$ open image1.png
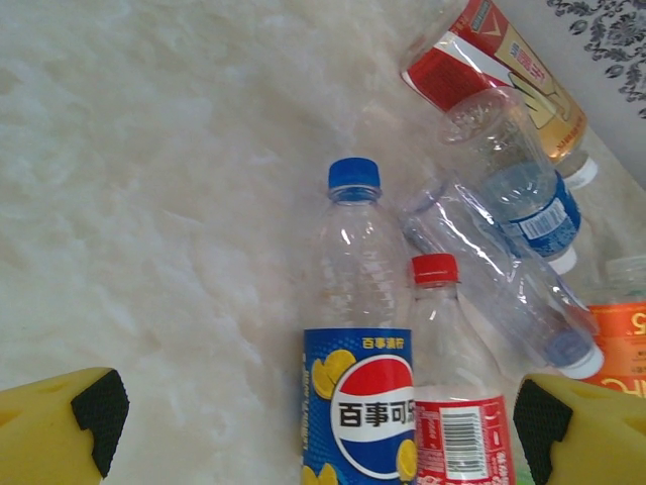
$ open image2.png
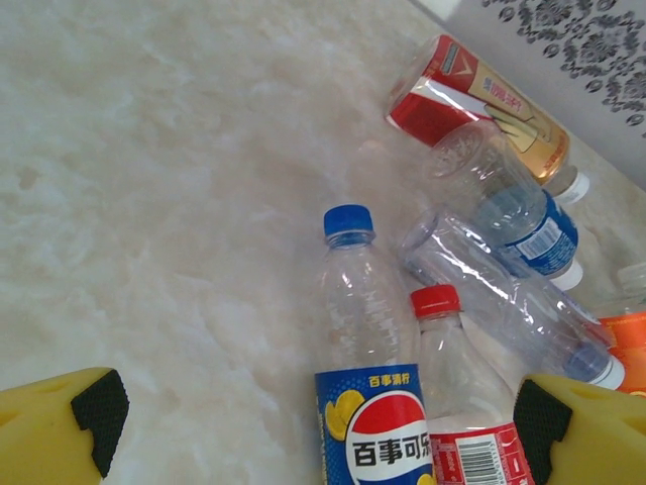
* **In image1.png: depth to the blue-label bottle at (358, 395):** 0.180 m
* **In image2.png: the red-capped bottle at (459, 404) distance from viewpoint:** 0.216 m
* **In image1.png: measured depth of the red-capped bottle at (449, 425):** 0.199 m
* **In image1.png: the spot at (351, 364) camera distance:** 0.183 m
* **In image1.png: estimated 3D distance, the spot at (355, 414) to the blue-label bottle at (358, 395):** 0.008 m
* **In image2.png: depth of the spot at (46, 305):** 0.203 m
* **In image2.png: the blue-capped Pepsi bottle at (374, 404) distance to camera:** 0.190 m
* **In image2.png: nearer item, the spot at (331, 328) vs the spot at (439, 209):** the spot at (331, 328)
